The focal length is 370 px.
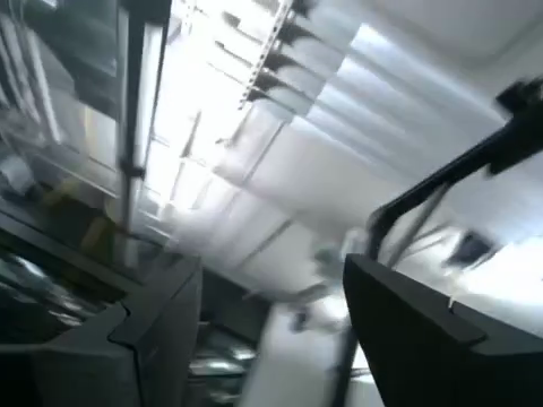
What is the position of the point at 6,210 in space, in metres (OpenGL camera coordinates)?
(-2.841, -0.078, -3.694)

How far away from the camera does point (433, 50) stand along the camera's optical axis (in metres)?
1.07

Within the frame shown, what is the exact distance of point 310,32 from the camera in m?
1.15

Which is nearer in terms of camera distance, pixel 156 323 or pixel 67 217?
pixel 156 323

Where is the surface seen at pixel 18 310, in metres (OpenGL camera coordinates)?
(-2.569, -1.087, -3.502)

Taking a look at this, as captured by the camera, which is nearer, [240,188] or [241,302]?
[240,188]

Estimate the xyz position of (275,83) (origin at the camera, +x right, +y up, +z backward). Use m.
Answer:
(0.012, 0.442, -1.354)

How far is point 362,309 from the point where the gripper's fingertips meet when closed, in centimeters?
2.7

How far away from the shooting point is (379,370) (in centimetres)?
8.7

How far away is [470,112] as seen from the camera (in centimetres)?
119.4

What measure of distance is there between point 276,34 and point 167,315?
4.092 feet

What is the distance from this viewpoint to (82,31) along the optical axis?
4.830 ft

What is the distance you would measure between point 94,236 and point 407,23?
3.70 meters

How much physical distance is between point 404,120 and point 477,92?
0.767ft

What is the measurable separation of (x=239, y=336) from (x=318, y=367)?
781 millimetres

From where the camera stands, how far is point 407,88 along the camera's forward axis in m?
1.20

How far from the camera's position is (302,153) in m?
1.62

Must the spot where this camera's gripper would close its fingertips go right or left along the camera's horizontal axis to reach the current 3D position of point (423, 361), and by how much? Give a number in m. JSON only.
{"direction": "right", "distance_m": 0.027}

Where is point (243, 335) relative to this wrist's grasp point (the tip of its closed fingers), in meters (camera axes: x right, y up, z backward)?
(-0.268, -1.221, -3.314)

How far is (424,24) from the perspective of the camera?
1.02 meters

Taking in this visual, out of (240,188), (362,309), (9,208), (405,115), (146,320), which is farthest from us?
(9,208)

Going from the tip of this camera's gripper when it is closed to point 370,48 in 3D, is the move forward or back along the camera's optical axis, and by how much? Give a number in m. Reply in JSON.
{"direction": "forward", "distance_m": 1.010}

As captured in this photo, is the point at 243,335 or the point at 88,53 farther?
the point at 243,335

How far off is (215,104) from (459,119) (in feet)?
3.07

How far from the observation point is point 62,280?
376.2 centimetres

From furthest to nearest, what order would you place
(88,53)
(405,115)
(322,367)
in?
(322,367) → (88,53) → (405,115)
